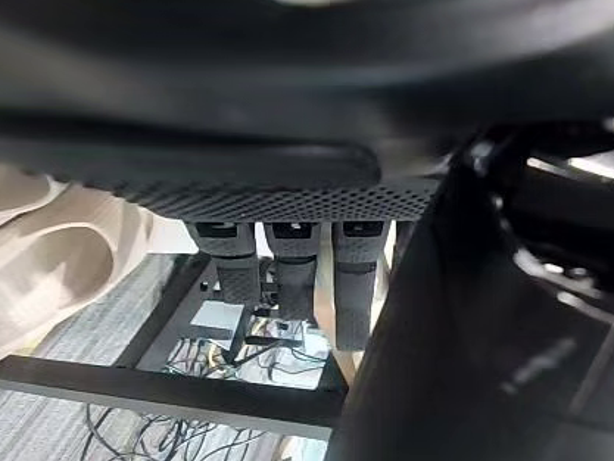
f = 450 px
- I need to know if the spot at (461, 50) is closer than 100 millimeters to the camera.
- yes
- Out of the spot at (558, 94) and the spot at (307, 295), which is closer in? Answer in a sentence.
- The spot at (558, 94) is in front.
- Work out how far the spot at (586, 143) is from the spot at (134, 12). Give it in mm. No need to be exact. Tell me briefly.
- Looks like 52 millimeters.
- Say the depth of the spot at (134, 12). Give it in mm. No need to be exact. Answer in a sentence.
- Its depth is about 51 millimeters.
- How distant is the spot at (545, 206) from the spot at (307, 295), in mm? No need to be exact. Tell me briefly.
- About 111 millimeters apart.
- Let me check the distance from the spot at (558, 94) to the spot at (259, 47). Give it in mm. No need to be exact. Answer in a sentence.
- That's roughly 34 millimeters.
- distance camera the spot at (586, 143)
Give it in mm. No need to be exact. Tell me briefly.
- Approximately 50 millimeters.
